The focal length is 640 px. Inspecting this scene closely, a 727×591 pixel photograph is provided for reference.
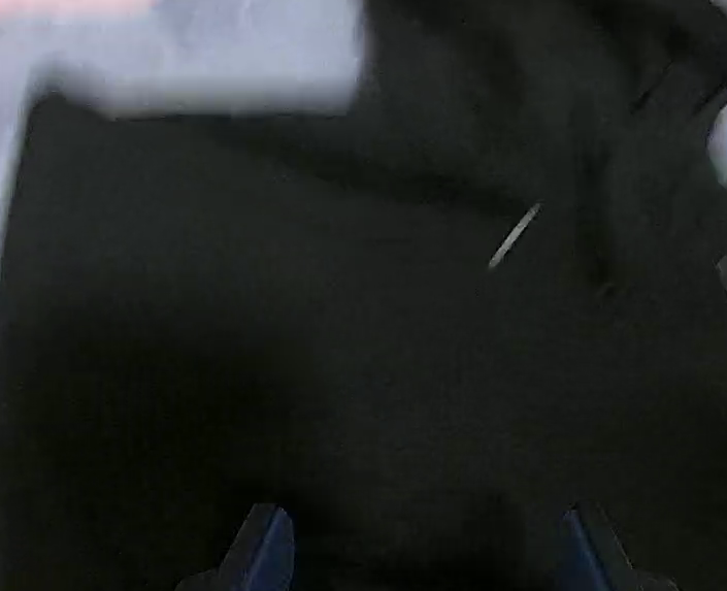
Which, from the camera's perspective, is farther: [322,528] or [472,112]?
[472,112]

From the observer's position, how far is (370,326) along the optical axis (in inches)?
8.59

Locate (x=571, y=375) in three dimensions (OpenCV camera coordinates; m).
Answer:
(0.081, 0.031, 0.238)

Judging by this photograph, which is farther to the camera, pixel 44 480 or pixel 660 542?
pixel 660 542

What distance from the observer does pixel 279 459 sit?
0.188 m

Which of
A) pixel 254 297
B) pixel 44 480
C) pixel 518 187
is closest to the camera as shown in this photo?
pixel 44 480

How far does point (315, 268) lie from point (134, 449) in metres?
0.086

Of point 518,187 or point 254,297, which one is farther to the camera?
point 518,187

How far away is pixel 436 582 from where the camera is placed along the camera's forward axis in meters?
0.187

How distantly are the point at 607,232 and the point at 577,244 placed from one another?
0.020m

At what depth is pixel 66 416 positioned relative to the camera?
0.569 feet

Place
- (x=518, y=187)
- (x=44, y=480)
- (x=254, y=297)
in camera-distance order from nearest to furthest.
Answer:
(x=44, y=480) → (x=254, y=297) → (x=518, y=187)

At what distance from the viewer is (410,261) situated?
235mm

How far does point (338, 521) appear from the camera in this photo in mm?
186

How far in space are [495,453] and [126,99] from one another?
0.662 ft

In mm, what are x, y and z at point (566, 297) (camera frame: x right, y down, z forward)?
(82, 0, 252)

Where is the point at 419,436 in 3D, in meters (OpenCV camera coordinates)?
(0.018, 0.046, 0.207)

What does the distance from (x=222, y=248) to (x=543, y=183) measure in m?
0.140

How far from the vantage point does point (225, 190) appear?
221 mm

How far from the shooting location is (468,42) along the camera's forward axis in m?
0.285

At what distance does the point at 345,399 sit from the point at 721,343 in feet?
0.619

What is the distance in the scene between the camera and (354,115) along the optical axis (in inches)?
9.75

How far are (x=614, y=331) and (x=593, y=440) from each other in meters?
0.051
